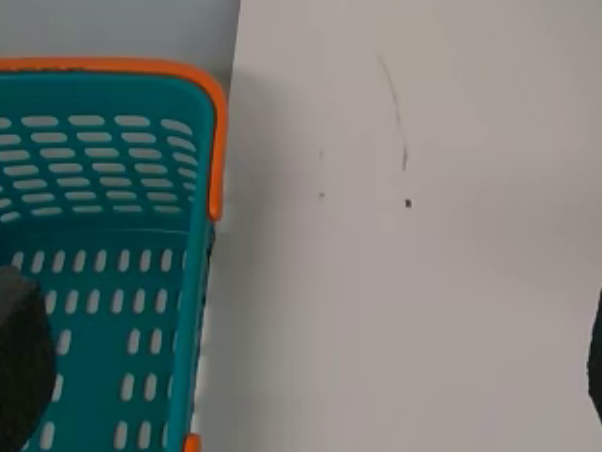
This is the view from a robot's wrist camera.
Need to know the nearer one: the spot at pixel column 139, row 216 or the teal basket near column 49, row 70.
The teal basket near column 49, row 70
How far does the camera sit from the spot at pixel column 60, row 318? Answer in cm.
62.9 cm
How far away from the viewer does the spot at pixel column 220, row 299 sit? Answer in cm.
47.6 cm
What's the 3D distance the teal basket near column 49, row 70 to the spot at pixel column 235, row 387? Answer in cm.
24.8 cm
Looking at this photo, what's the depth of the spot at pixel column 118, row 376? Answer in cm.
60.0 cm
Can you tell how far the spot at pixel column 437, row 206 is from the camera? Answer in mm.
494 mm
